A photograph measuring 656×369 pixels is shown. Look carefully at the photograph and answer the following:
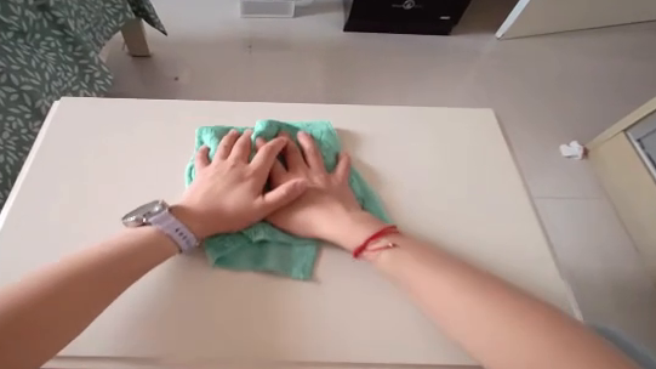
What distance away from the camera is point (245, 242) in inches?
13.07

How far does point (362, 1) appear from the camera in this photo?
1477mm

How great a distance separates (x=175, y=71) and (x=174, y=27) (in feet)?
0.843

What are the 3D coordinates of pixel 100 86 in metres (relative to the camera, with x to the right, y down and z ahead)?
(-0.501, -0.283, 0.816)

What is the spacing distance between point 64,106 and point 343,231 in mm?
394

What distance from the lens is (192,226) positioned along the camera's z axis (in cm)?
30.7

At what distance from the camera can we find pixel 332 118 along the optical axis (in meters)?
0.495

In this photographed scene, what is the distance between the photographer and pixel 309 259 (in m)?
0.342

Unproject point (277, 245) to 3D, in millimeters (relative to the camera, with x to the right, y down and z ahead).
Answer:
(-47, 75, 337)

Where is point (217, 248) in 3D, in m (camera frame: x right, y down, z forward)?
(-0.100, 0.076, 0.322)

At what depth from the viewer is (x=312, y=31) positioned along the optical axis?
1609 millimetres

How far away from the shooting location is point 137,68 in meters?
1.335

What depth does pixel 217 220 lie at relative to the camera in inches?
12.50

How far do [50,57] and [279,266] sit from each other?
0.760m

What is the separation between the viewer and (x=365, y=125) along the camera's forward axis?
1.629ft

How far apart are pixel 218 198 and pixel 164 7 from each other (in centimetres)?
159.4

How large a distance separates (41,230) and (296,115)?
33.5 cm
